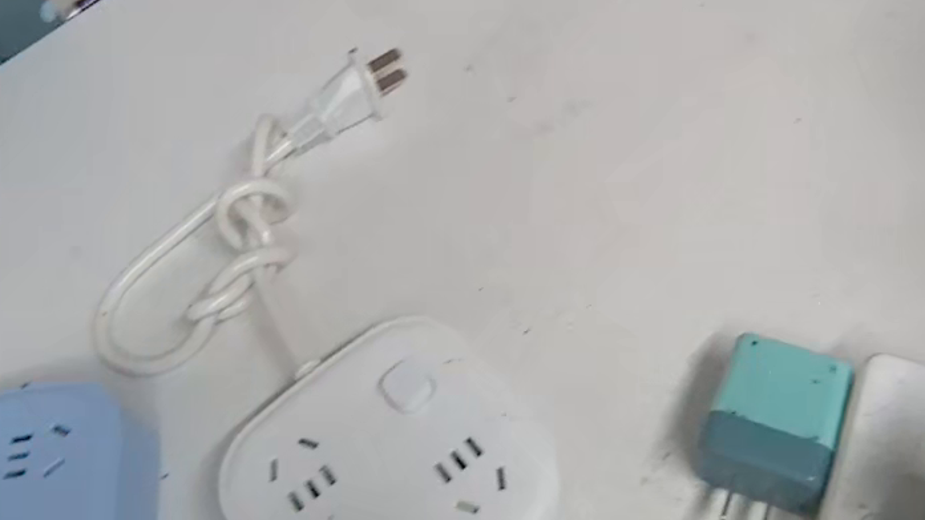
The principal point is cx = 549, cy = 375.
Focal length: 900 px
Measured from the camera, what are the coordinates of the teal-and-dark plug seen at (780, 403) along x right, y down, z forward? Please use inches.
(3.0, 0.5, 11.4)
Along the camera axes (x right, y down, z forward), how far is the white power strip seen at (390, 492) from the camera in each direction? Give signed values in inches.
(-2.0, 1.5, 11.3)
